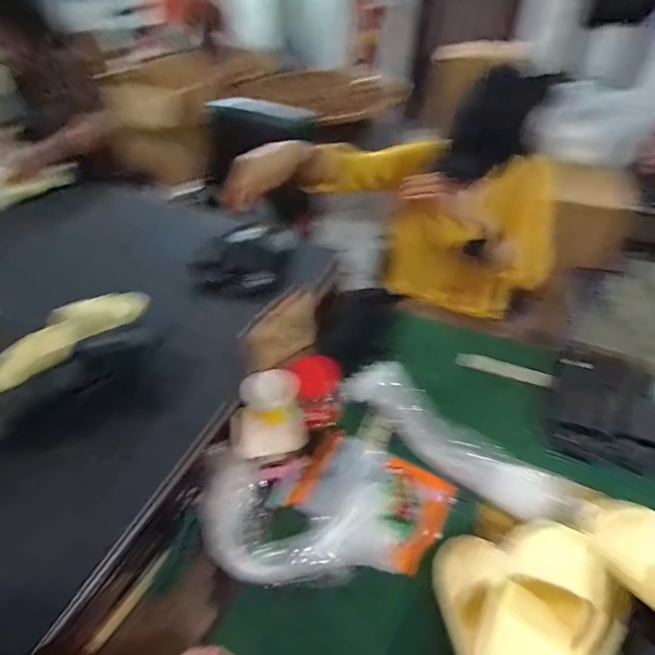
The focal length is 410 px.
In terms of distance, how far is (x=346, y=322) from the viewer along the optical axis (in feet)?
3.285

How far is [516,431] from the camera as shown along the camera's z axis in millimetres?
1041

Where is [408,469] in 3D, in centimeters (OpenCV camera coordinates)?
(14.9, 26.1, 76.1)

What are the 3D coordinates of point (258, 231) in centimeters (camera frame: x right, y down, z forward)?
(-19.8, -27.5, 118.4)

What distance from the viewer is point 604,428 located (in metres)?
0.818

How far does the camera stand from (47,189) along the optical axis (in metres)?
1.368

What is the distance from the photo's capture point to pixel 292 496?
2.385ft

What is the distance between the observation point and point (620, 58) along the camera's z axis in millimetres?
2019

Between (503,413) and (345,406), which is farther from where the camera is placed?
(503,413)

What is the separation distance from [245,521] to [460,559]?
343mm

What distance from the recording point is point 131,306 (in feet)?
2.774

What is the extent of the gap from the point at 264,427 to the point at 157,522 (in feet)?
0.737

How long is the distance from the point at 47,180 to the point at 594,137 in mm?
2562

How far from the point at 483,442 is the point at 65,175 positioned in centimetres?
151.0

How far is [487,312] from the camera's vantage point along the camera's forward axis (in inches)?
44.71

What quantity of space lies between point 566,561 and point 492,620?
13.6cm

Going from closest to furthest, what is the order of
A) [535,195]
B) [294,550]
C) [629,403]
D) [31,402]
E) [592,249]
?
1. [294,550]
2. [31,402]
3. [629,403]
4. [535,195]
5. [592,249]

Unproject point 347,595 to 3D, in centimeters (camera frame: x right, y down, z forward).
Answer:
(3.2, 42.4, 65.5)

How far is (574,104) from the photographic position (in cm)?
214.1

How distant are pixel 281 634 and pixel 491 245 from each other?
0.812 meters

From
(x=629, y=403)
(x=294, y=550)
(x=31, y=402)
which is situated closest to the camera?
(x=294, y=550)

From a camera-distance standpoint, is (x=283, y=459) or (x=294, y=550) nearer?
(x=294, y=550)

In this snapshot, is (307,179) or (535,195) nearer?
(307,179)
